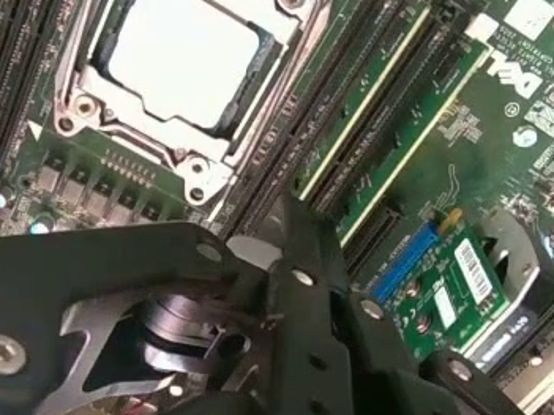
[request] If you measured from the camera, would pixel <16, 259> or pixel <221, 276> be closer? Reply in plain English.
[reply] Between pixel <16, 259> and pixel <221, 276>, the one that comes first in depth is pixel <16, 259>.
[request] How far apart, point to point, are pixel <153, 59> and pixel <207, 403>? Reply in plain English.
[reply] The distance of pixel <153, 59> from pixel <207, 403> is about 15.9 cm.
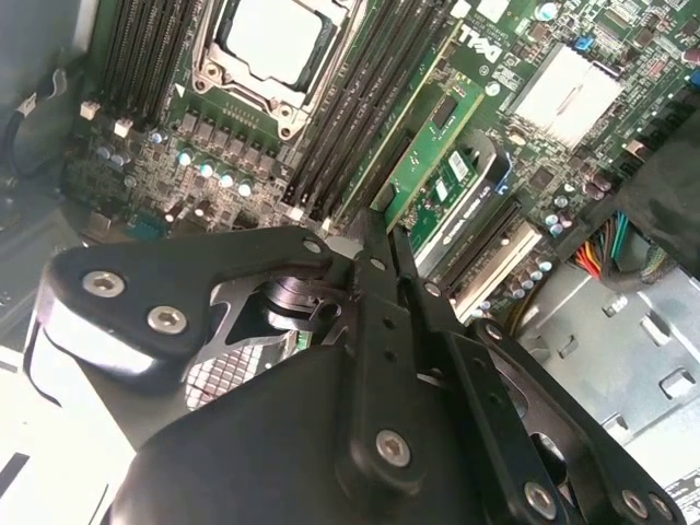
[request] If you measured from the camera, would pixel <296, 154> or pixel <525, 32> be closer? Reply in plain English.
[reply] Between pixel <296, 154> and pixel <525, 32>, the one that comes first in depth is pixel <525, 32>.
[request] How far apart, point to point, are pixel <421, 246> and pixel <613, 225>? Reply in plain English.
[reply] The distance of pixel <421, 246> from pixel <613, 225> is about 12.6 cm.
